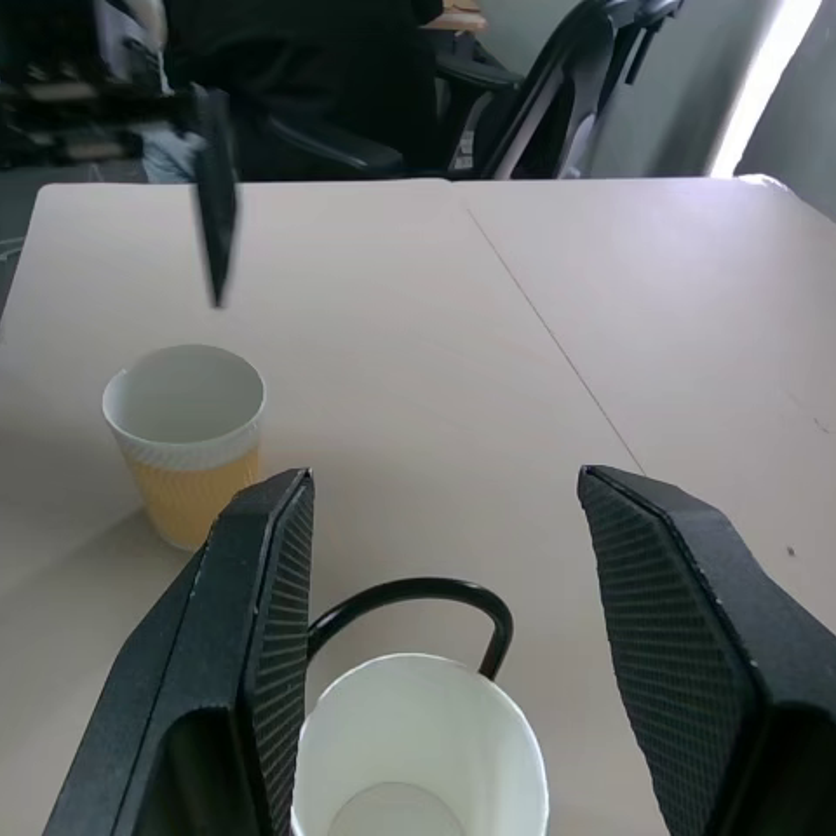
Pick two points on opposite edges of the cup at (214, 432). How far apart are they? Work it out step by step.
Physical span ≈ 6.6 cm
Edges: (130, 470), (261, 412)
Apparent span = sqrt((261 - 130)^2 + (470 - 412)^2) = 143 px
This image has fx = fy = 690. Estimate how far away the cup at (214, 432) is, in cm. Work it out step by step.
Distance = focal length * physical span / apparent span = 690 * 6.6 / 143 = 31.8 cm
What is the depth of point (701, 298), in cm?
58.1
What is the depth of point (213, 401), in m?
0.350
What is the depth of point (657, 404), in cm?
46.9
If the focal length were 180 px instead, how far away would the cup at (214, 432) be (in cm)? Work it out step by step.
Distance = focal length * physical span / apparent span = 180 * 6.6 / 143 = 8.3 cm
